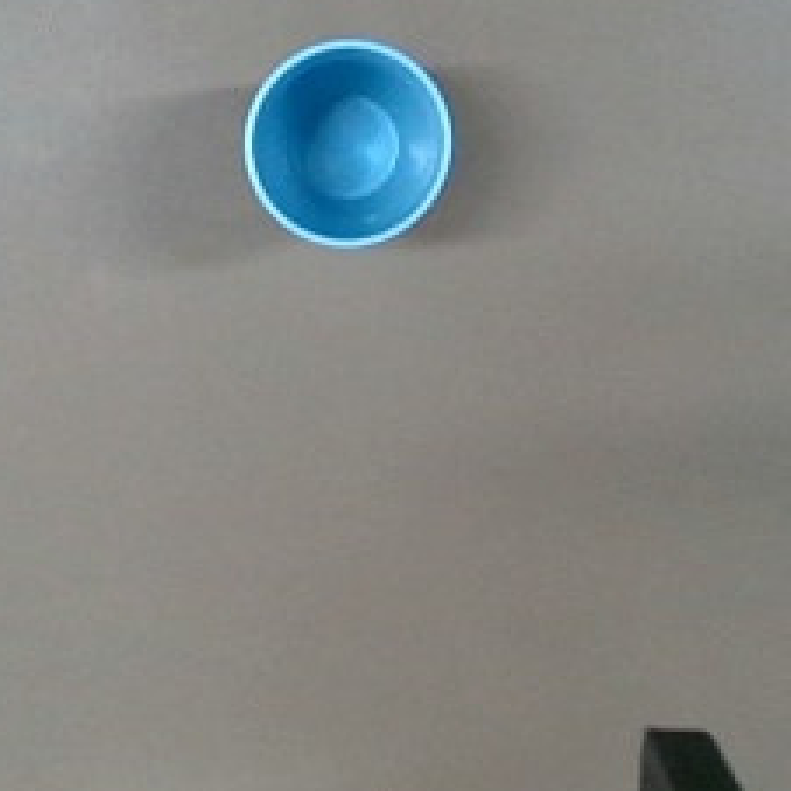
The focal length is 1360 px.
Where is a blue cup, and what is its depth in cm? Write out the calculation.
Position in the image: (351, 134)
Edges: (348, 40), (348, 246)
Span in pixels = 246 − 40 = 206 px
Real span ≈ 8.5 cm
Depth = focal length × real span / span in pixels = 1360 × 8.5 / 206 = 56.1 cm
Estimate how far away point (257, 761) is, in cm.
64.3
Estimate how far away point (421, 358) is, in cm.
62.4
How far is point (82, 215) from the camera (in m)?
0.617
